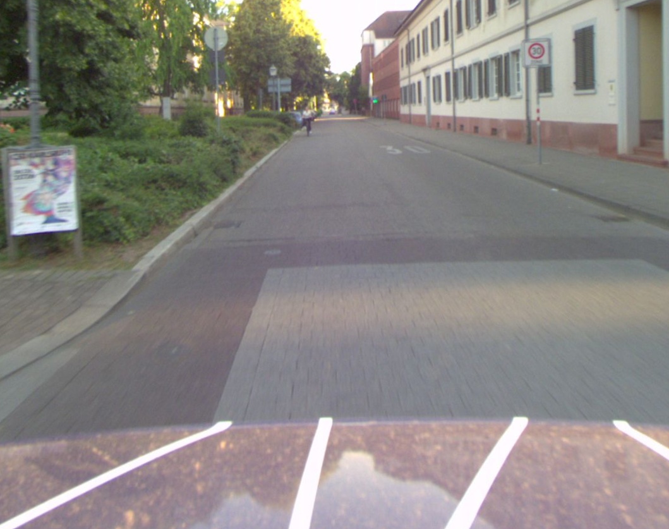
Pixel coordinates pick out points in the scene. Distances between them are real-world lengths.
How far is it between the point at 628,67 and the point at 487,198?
17.5 feet

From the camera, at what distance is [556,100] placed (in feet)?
54.3

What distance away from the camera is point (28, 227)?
5.84 meters

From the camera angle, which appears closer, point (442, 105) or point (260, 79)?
point (442, 105)

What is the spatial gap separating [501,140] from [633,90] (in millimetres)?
8794

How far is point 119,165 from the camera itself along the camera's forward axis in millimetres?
11332

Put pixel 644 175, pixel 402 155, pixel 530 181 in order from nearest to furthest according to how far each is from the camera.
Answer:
pixel 644 175 < pixel 530 181 < pixel 402 155

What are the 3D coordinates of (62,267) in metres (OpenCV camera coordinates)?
(-2.90, -0.01, 6.28)

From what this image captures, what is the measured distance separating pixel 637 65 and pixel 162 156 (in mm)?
10663

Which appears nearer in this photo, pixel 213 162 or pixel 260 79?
pixel 213 162

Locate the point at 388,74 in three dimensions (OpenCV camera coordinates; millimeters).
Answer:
(7229, -24873, 72491)

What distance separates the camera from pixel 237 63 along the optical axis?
164 ft

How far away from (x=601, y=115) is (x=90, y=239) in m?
12.3

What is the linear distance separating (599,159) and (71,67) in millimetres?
12453

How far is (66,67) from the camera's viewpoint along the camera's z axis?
449 inches

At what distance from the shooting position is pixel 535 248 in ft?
23.3

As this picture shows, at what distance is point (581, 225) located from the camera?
8.23m

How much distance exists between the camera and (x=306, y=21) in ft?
232

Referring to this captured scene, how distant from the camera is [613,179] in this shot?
36.5 ft

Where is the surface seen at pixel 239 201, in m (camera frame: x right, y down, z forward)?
(-1.86, -1.27, 11.28)

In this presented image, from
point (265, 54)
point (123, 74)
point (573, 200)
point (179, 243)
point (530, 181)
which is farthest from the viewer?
point (265, 54)

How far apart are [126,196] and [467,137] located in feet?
60.3

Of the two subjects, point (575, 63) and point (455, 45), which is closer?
point (575, 63)
